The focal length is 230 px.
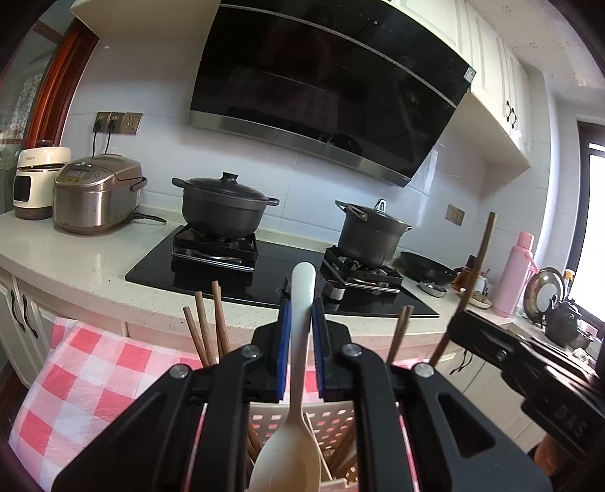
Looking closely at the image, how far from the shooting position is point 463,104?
26.58 inches

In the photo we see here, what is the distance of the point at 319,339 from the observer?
0.086m

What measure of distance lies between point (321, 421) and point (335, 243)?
85.8 cm

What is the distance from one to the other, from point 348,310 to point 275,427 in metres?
0.354

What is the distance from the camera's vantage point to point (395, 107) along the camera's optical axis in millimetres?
654

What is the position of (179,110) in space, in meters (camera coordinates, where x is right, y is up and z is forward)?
(-0.468, 0.530, 0.689)

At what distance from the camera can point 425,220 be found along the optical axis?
1103 mm

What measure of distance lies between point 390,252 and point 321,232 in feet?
1.214

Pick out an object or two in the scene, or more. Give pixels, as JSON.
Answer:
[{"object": "white spoon", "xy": [299, 416]}]

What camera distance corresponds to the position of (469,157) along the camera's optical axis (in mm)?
1062

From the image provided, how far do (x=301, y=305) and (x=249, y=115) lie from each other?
0.735 m

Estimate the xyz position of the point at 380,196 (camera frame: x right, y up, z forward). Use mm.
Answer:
(358, 240, 999)

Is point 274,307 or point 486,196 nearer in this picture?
point 274,307

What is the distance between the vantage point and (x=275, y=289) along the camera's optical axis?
0.509 metres

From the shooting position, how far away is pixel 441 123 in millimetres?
680

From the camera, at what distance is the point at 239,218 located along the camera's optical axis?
1.760ft

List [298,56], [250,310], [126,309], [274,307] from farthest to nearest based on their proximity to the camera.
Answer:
[298,56] > [274,307] > [250,310] > [126,309]

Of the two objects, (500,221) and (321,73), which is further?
(500,221)
